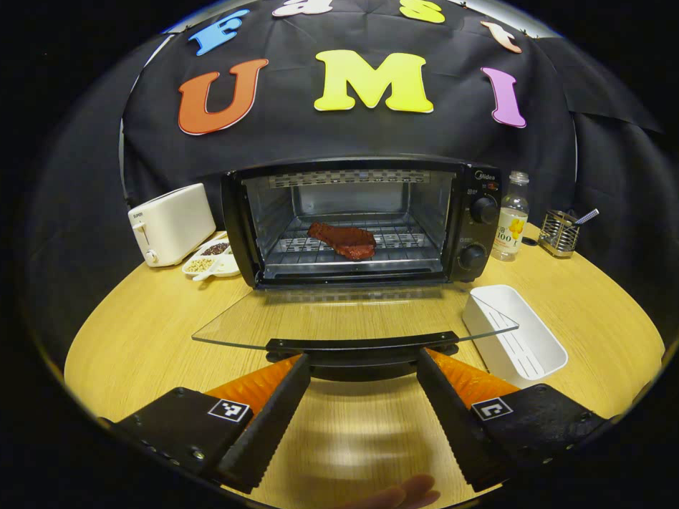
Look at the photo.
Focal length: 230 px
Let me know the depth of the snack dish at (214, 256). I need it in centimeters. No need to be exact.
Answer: Around 41 cm.
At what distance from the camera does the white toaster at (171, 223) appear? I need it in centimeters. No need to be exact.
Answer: Depth: 37 cm.
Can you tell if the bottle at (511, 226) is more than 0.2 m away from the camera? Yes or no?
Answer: Yes
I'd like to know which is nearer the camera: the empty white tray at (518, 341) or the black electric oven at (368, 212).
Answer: The empty white tray is in front.
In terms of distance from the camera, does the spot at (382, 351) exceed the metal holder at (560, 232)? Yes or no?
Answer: No
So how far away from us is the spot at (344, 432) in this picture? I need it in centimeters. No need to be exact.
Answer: It's roughly 13 cm from the lens.
